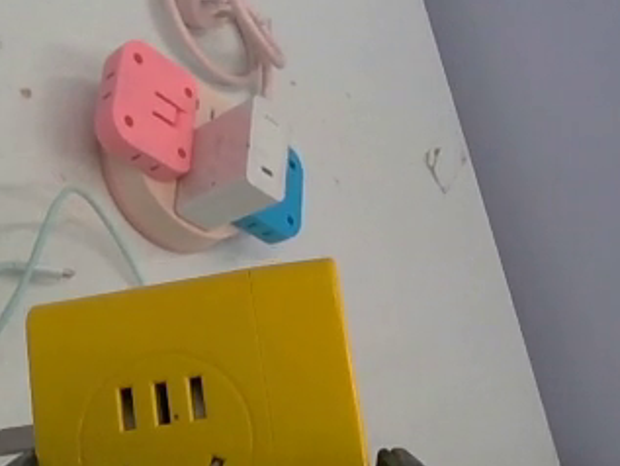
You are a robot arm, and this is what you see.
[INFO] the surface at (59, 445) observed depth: 125 mm
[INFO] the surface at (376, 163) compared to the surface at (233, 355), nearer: the surface at (233, 355)
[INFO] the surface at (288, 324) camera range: 131 mm
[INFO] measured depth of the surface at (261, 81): 555 mm
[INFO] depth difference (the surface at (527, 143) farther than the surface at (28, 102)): 451 mm
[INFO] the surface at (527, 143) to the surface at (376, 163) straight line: 255 mm
